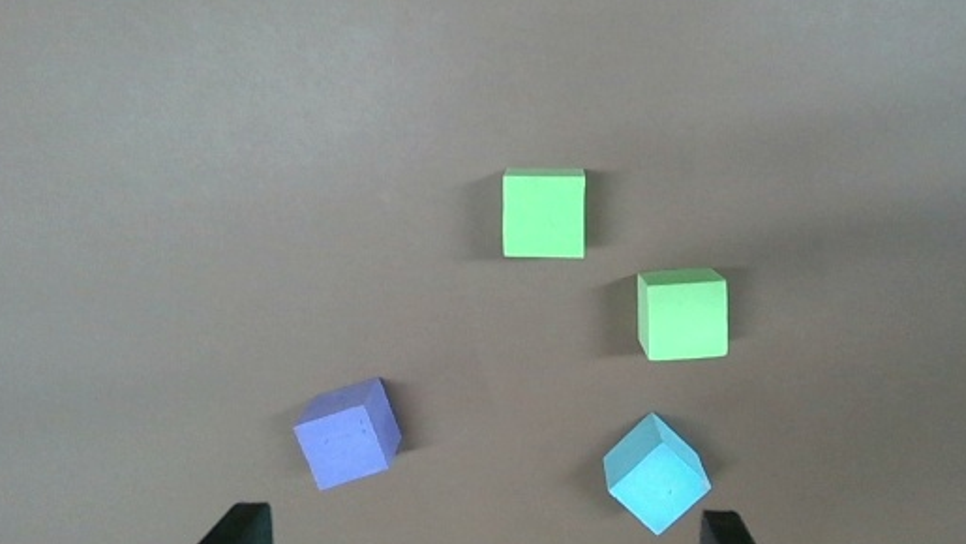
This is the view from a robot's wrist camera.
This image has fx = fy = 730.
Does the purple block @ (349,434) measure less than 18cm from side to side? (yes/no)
yes

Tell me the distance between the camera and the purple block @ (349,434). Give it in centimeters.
57.5cm

